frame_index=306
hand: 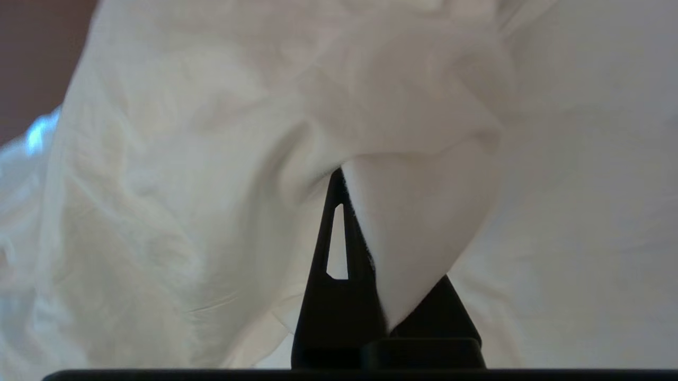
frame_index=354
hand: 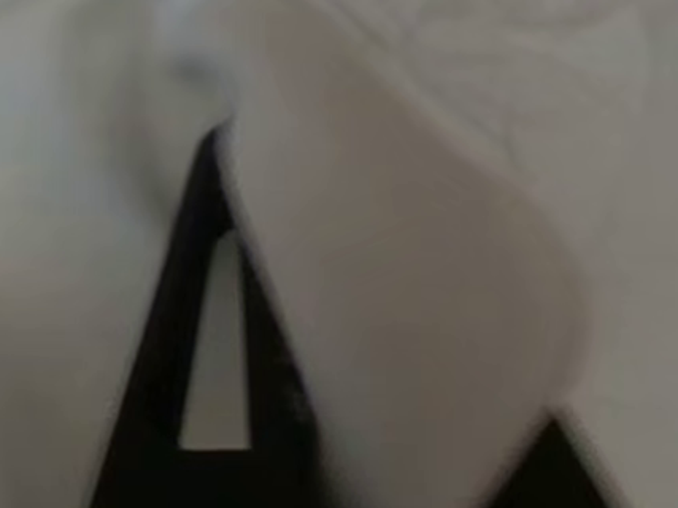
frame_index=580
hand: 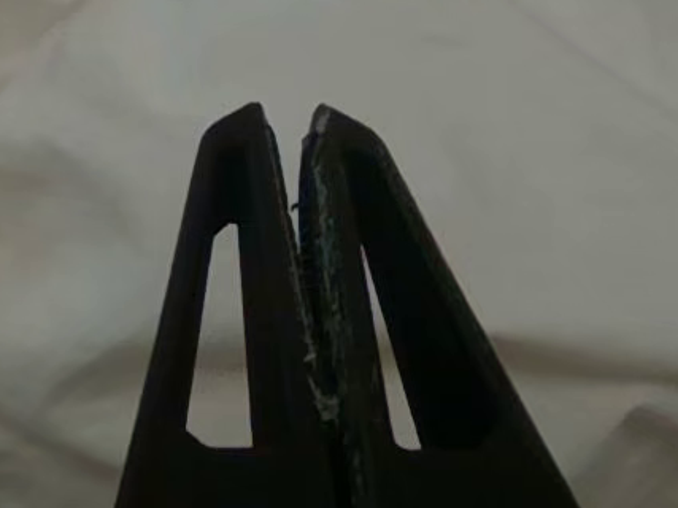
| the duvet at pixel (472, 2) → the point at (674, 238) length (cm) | 8.3 |
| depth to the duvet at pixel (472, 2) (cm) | 28.9 |
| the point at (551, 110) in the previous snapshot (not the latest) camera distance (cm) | 42.7 |
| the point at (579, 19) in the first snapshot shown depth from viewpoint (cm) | 23.5 |
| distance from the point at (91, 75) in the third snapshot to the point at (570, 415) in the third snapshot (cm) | 15.9 |
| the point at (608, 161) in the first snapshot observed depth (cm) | 25.8 |
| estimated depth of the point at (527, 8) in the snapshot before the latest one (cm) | 42.6 |
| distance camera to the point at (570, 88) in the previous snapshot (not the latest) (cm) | 42.9 |
